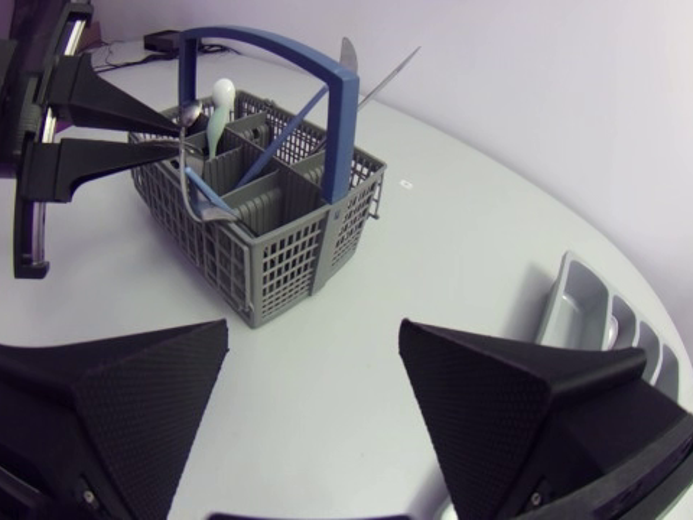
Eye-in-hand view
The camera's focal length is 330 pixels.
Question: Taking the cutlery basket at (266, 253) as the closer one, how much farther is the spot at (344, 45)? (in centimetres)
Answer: 5.2 centimeters

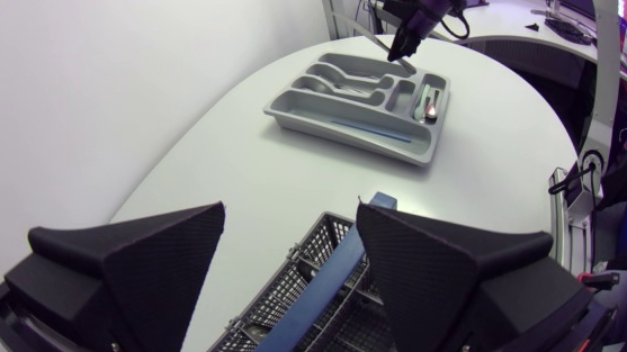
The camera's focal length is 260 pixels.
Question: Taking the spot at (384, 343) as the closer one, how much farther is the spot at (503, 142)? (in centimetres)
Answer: 14.6 centimeters

